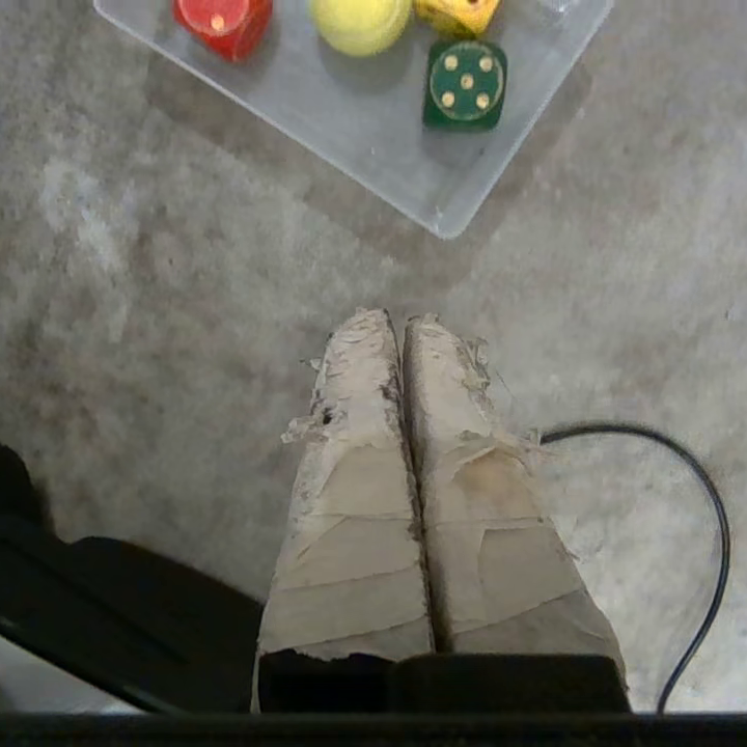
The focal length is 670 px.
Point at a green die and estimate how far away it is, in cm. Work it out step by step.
Pixel: (469, 63)
Opposite edges: (461, 131), (468, 40)
Size in pixels = sqrt((468 - 461)**2 + (131 - 40)**2) = 91 px
Real size ~ 5.4 cm
Distance from the camera = focal length * real size / size in pixels = 670 * 5.4 / 91 = 39.8 cm
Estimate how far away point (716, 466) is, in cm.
52.5
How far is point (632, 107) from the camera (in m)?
0.465
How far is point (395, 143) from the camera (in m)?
0.479
